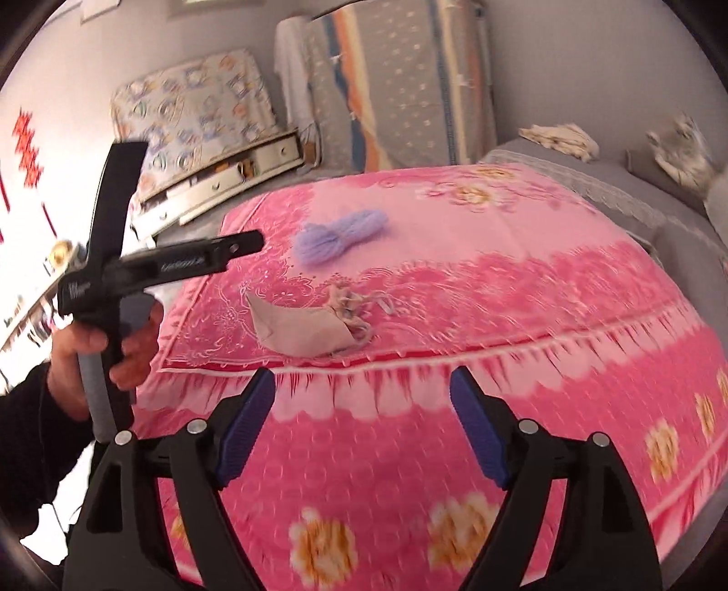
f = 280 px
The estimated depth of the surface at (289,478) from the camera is 14.7 centimetres.
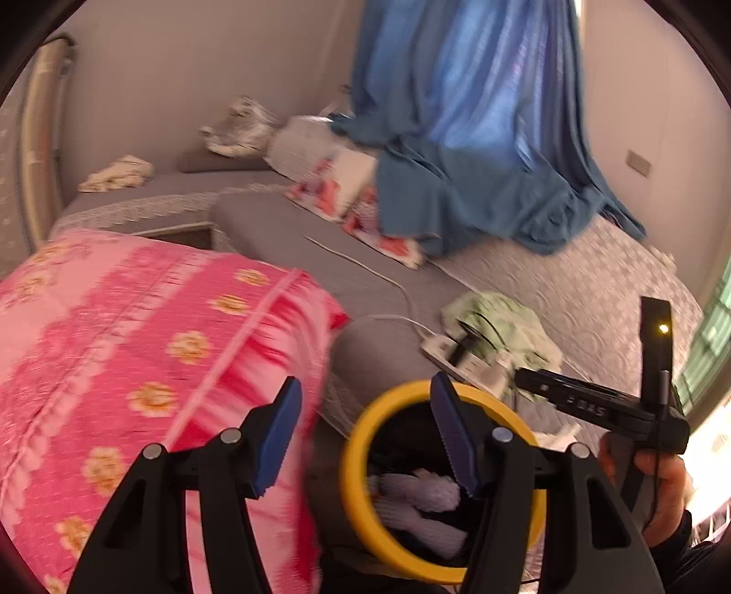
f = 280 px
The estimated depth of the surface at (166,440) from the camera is 17.8 centimetres.
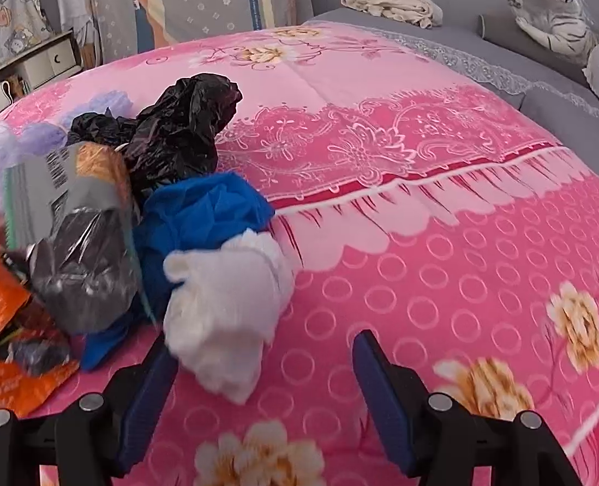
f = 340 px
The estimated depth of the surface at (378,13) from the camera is 136.2 centimetres.
